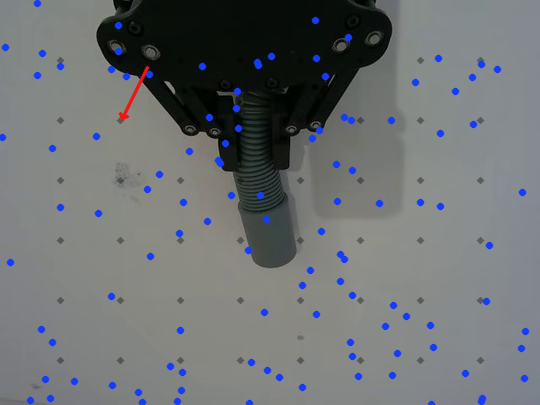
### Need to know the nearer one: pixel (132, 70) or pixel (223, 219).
Pixel (132, 70).

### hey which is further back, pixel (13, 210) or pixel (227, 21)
Pixel (13, 210).

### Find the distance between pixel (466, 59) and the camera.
15.4 centimeters.

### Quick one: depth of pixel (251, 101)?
15.9 centimeters.

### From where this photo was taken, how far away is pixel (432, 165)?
17.9 centimeters.

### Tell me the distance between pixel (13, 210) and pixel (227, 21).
22.0 centimeters.

